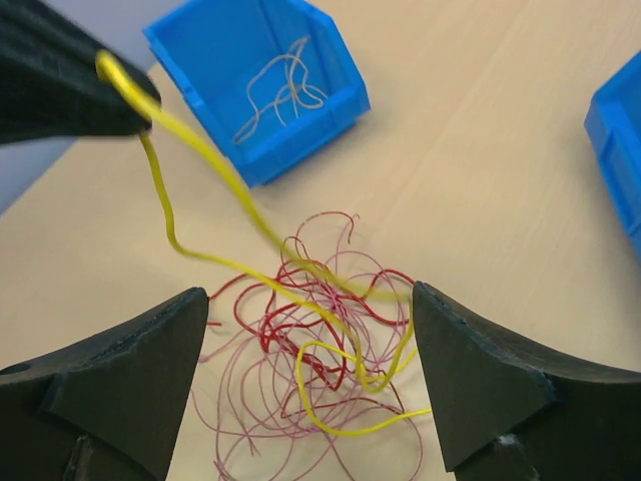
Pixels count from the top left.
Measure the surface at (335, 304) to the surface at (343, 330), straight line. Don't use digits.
Twenty-four millimetres.
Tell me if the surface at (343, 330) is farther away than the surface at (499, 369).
Yes.
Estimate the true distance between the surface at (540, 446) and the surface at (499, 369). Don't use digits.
Sixteen millimetres.
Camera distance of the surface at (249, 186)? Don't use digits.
Three hundred ninety-five millimetres.
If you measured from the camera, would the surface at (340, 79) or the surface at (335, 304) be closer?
The surface at (335, 304).
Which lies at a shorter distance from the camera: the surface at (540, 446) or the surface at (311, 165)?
The surface at (540, 446).
